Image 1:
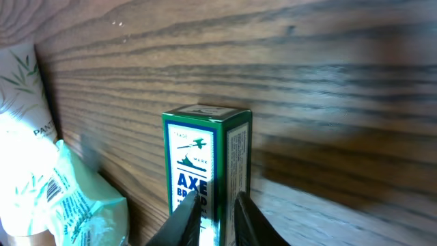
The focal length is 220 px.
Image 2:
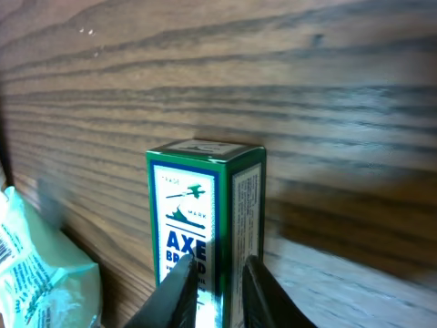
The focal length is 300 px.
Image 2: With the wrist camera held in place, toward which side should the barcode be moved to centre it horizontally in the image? right
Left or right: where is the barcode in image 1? left
